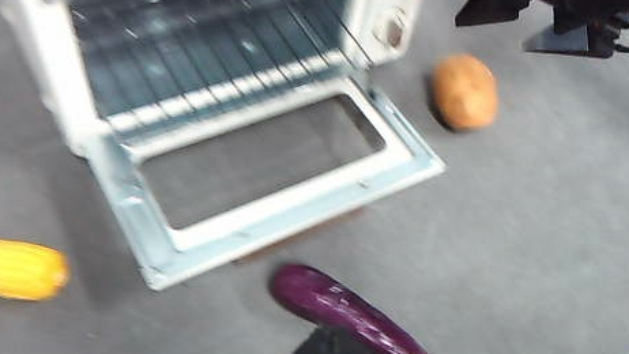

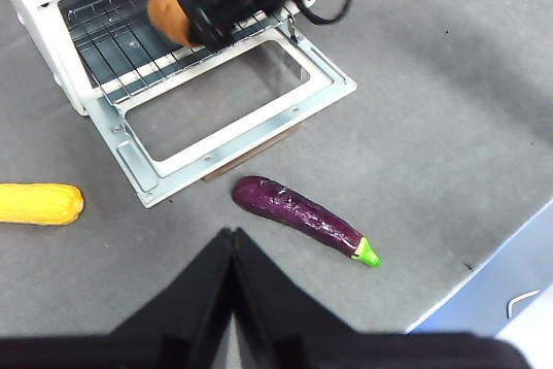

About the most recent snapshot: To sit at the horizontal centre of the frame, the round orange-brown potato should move right.
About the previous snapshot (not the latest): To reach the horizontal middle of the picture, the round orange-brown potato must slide left.
